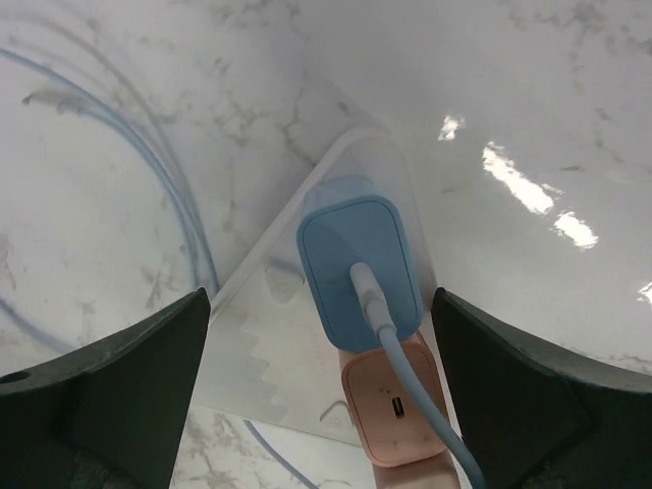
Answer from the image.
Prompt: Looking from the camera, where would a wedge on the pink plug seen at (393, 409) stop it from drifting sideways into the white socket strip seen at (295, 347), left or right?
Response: left

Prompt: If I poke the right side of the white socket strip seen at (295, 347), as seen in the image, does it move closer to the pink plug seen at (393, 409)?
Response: no

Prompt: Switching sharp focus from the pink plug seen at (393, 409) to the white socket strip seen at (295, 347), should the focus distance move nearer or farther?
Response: farther

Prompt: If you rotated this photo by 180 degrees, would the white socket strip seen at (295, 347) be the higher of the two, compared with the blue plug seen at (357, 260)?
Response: yes

